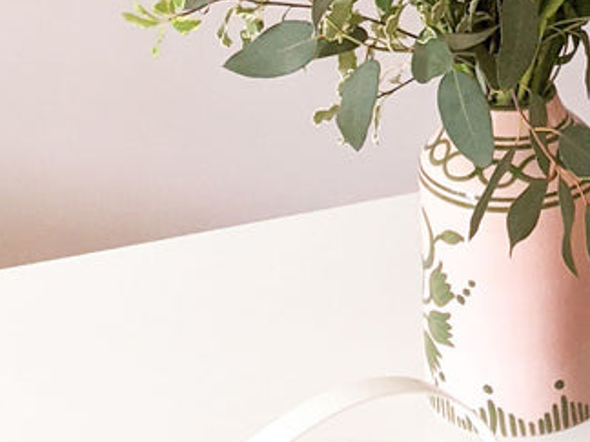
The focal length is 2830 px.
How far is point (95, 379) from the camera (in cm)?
160.7
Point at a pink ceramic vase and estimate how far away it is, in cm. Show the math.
Pixel: (510, 293)
Endpoints: (447, 133), (543, 431)
Apparent size = sqrt((543 - 447)**2 + (431 - 133)**2) = 313 px
Physical size ~ 16.8 cm
Depth = focal length * physical size / apparent size = 2830 * 16.8 / 313 = 151.9 cm
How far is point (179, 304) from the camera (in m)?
1.690
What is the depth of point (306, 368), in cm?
161.0
